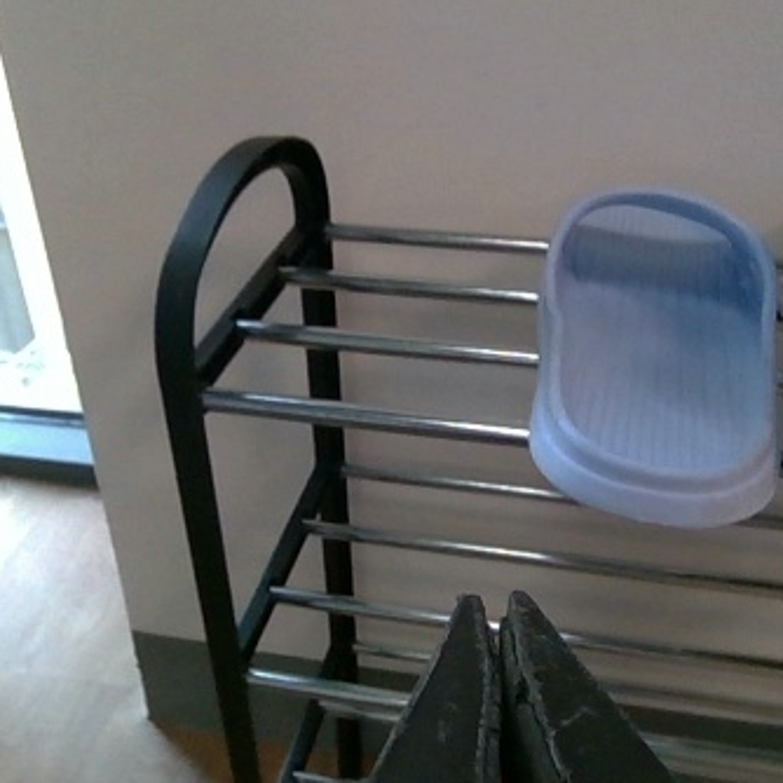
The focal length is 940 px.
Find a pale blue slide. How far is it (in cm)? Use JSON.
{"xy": [650, 423], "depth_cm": 31.6}
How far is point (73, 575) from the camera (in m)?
1.070
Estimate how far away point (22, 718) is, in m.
0.890
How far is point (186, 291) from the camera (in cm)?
37.0
